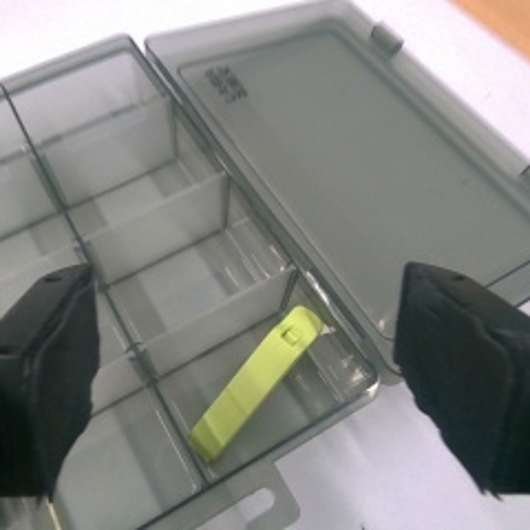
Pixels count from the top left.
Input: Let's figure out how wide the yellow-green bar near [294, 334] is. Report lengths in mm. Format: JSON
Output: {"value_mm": 13}
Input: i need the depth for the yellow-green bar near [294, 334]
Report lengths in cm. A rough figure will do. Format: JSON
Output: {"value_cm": 17}
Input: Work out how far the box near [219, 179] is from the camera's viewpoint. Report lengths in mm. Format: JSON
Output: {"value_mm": 193}
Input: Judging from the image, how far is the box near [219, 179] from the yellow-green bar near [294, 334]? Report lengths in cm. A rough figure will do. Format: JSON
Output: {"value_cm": 7}
